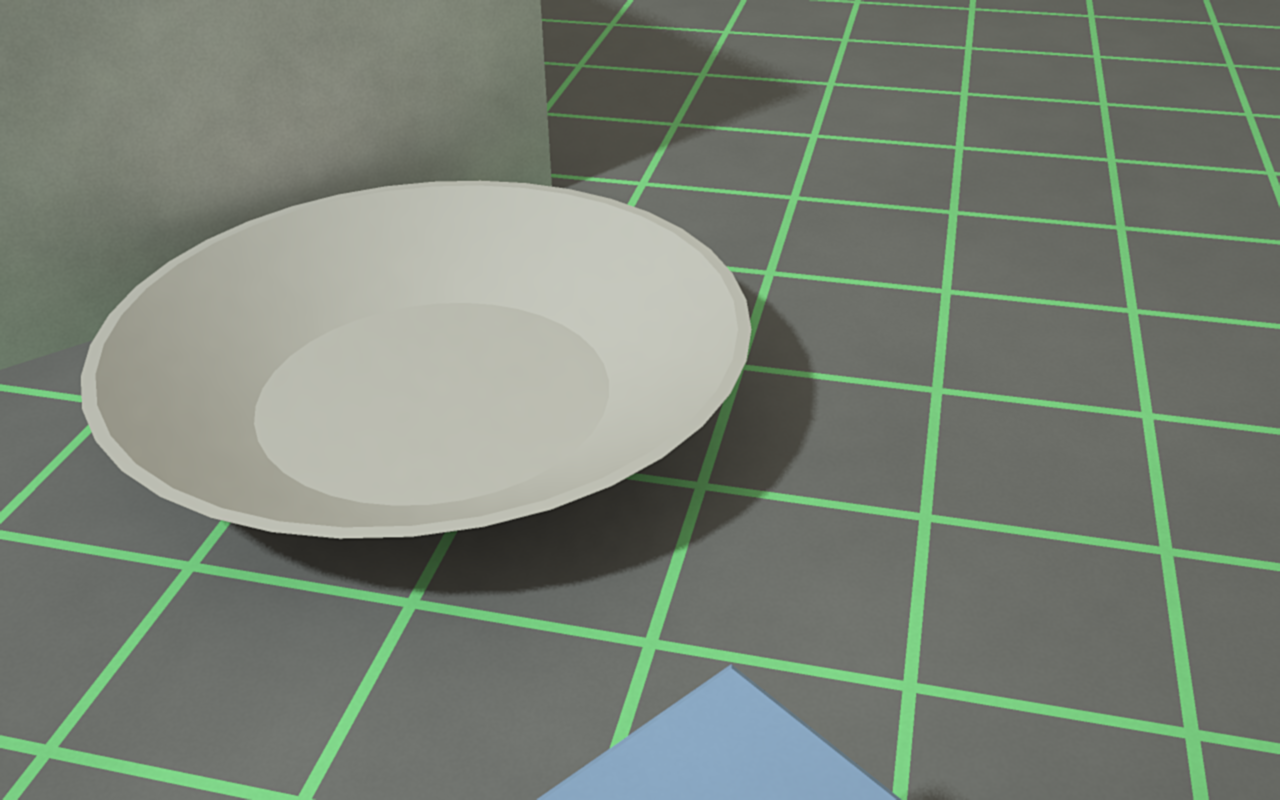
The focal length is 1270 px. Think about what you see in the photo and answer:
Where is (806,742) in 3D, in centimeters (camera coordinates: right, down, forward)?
(2.1, 4.2, 15.7)

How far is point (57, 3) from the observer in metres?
0.290

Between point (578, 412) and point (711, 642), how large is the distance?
0.075m

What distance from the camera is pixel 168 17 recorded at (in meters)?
0.306

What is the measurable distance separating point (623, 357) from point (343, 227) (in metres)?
0.090

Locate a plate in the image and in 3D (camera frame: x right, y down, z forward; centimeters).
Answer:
[415,359], at (-5.6, -1.0, 31.5)

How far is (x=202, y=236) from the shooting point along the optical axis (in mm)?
337

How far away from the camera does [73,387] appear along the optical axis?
1.031 ft

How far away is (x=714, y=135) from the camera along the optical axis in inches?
17.09

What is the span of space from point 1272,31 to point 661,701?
16.84 inches

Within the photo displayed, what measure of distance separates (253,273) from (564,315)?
0.265 ft

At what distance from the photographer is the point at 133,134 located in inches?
12.35

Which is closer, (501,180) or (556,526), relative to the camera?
(556,526)

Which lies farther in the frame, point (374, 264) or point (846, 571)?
point (374, 264)

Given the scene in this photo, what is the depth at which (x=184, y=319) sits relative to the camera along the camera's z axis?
307 millimetres

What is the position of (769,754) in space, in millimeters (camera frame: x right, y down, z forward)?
(16, 44, 155)

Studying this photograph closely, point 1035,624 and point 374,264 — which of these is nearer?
point 1035,624

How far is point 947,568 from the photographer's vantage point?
25.6 cm
